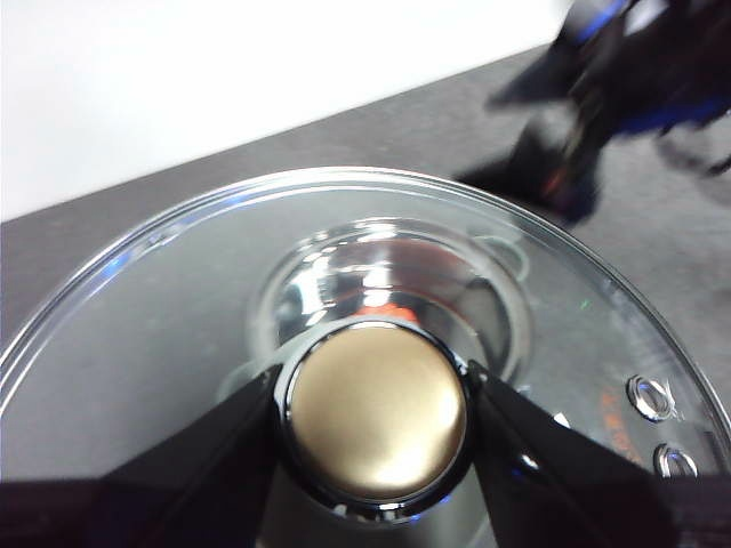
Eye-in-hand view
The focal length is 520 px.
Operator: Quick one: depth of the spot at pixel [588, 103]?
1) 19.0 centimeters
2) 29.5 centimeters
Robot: 2
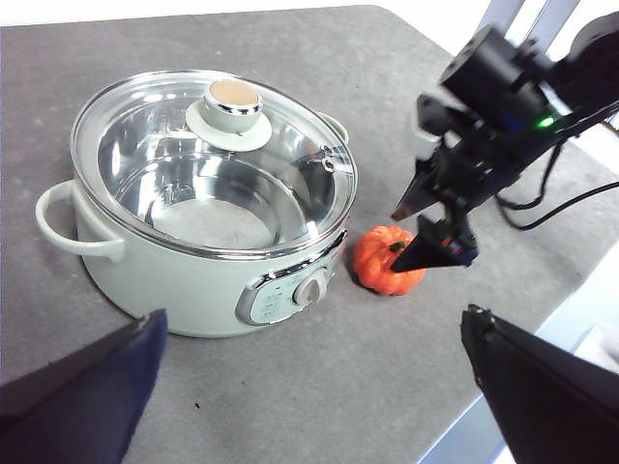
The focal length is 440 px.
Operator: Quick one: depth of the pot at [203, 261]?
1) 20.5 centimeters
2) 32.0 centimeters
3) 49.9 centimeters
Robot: 2
